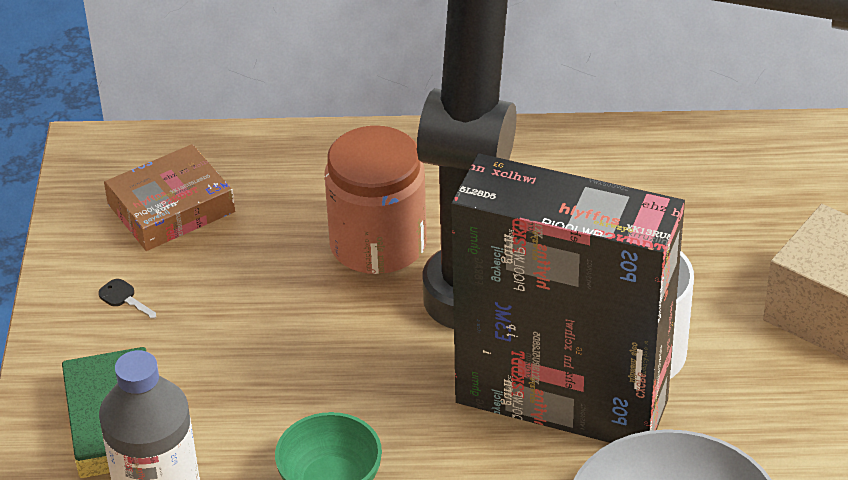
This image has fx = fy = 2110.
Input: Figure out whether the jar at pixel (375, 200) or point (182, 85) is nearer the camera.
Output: The jar at pixel (375, 200).
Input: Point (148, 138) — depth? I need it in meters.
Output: 1.92 m.
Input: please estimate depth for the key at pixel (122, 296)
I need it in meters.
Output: 1.77 m.
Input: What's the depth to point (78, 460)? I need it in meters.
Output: 1.61 m.
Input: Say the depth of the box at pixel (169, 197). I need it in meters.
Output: 1.82 m.
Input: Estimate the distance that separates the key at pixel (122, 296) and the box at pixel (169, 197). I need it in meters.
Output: 0.10 m.
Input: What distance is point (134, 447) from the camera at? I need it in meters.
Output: 1.51 m.
